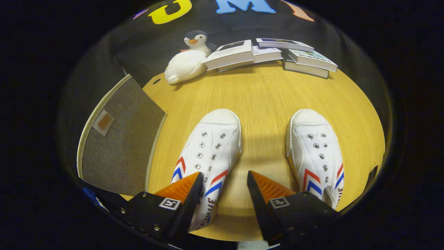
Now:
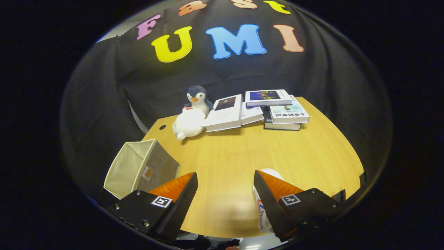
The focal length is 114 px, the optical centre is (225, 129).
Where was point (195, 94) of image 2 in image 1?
[194, 36]
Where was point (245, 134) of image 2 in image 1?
[260, 73]
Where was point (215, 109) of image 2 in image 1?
[219, 50]
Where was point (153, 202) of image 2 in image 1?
on the gripper
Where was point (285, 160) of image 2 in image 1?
[321, 105]
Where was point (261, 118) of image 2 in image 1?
[279, 57]
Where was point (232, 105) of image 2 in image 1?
[241, 45]
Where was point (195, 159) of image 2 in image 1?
[190, 104]
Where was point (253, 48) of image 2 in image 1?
[261, 7]
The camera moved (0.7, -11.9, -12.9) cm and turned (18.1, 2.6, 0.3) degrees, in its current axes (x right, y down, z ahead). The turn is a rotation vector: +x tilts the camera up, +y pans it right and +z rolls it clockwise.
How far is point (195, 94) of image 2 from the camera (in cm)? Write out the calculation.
In image 1: (194, 36)
Lens distortion: too large to triangulate
Estimated depth ~ 53.0 cm
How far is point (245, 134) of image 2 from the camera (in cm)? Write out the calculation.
In image 1: (260, 73)
Lens distortion: too large to triangulate
Estimated depth ~ 46.9 cm
